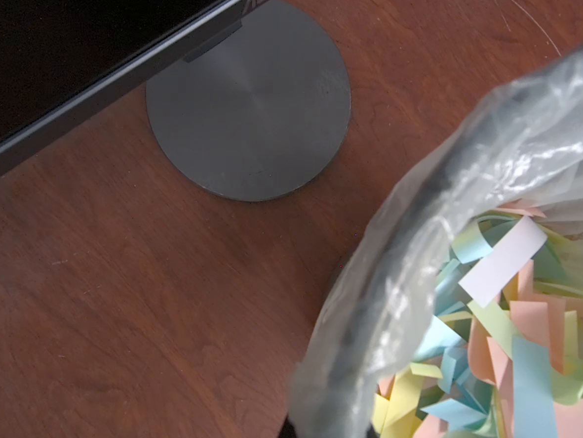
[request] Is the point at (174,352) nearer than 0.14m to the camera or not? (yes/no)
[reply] no
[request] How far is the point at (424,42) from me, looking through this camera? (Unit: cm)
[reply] 33.4cm
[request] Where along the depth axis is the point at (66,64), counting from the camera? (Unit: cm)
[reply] 14.0cm
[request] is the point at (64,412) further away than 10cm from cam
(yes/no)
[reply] yes
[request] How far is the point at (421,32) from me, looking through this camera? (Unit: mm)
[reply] 335mm
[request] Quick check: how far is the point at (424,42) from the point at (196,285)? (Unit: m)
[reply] 0.324m
